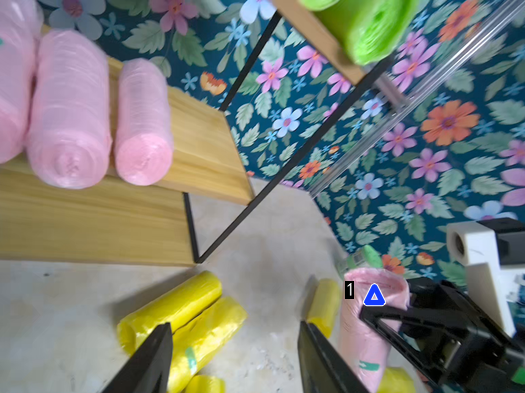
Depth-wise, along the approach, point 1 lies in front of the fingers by nine centimetres.
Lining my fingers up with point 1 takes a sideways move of thirteen centimetres right.
